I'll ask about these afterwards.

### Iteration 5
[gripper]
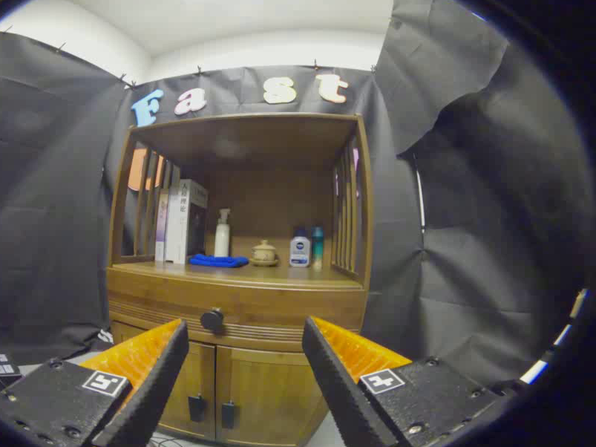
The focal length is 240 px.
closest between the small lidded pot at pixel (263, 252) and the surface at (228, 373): The surface at (228, 373)
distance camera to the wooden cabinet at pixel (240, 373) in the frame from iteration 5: 38.1 cm

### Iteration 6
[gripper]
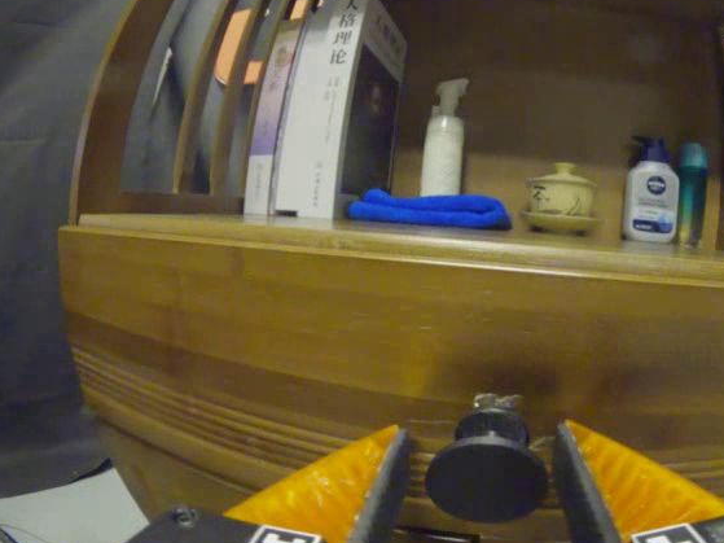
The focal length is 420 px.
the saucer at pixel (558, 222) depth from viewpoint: 37.5 cm
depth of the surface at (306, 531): 7.9 cm
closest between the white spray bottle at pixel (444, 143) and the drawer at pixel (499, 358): The drawer

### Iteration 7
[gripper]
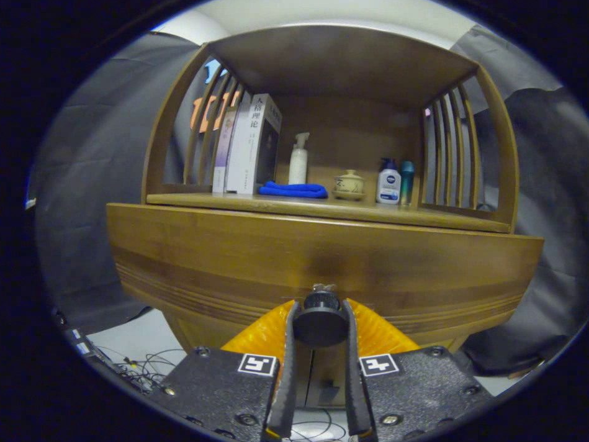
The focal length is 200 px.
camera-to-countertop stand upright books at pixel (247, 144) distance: 39.3 cm
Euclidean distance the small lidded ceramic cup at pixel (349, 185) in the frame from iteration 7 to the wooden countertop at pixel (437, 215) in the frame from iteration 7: 28.8 cm
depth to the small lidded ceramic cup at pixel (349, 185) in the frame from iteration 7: 45.1 cm

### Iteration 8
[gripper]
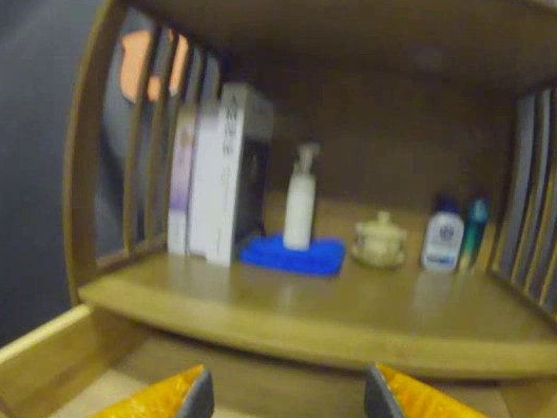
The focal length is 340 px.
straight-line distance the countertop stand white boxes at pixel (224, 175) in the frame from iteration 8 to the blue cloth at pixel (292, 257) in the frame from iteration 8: 15.7 cm
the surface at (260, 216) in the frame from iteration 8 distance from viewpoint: 58.8 cm
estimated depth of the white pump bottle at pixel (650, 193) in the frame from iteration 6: 37.1 cm
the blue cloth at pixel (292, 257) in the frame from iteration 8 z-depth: 46.2 cm
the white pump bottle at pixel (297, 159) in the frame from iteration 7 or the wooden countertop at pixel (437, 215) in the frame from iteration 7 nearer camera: The wooden countertop
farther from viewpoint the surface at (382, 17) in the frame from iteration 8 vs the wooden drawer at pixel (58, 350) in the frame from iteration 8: The surface at (382, 17) in the frame from iteration 8
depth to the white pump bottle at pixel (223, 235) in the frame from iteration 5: 73.0 cm
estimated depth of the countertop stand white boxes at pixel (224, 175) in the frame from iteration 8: 45.0 cm
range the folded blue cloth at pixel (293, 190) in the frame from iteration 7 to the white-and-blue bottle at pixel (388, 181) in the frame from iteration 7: 26.0 cm
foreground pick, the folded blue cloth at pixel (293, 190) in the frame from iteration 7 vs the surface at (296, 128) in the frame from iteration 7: The folded blue cloth at pixel (293, 190) in the frame from iteration 7
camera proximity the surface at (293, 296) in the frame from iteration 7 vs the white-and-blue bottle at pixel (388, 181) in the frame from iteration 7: The surface at (293, 296) in the frame from iteration 7
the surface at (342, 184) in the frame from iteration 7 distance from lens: 45.9 cm
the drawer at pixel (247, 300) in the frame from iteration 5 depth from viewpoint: 40.4 cm
